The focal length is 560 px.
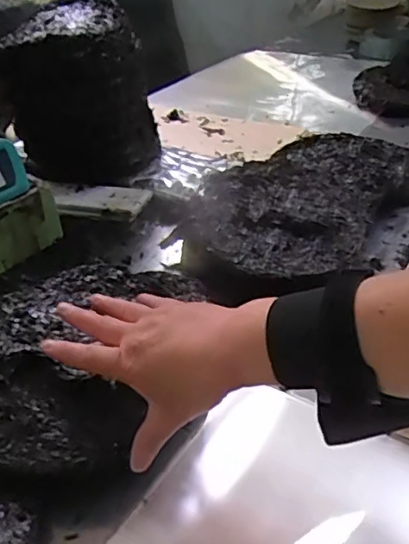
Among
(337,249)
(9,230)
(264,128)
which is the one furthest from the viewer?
(264,128)

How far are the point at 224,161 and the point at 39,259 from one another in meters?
0.353

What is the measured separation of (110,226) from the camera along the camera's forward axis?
0.788 m

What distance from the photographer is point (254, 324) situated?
367 millimetres

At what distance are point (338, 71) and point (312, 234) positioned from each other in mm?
913

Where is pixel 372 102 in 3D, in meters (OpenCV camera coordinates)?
(0.345, -0.349, 1.114)

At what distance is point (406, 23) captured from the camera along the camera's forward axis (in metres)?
1.556

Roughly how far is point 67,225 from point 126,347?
1.444 feet

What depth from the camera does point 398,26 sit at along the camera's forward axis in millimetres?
1505

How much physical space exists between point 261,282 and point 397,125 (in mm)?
632

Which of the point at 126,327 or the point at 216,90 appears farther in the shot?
the point at 216,90

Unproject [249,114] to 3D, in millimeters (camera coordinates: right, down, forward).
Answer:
(98, -340, 1179)

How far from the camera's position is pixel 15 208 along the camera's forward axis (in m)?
0.705

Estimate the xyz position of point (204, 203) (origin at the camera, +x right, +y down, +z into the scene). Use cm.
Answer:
(0.0, -8.4, 67.4)

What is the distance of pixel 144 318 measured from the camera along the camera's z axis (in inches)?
16.67

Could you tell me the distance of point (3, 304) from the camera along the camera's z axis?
0.534m

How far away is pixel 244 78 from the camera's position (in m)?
1.354

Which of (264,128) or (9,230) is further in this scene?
(264,128)

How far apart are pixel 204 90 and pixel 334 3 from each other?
1019 mm

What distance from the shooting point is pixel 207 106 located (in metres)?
1.223

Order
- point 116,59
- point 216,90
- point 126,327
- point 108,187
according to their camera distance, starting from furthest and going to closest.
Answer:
point 216,90
point 108,187
point 116,59
point 126,327

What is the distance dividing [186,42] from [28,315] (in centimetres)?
229.8

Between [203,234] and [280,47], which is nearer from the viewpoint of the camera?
[203,234]
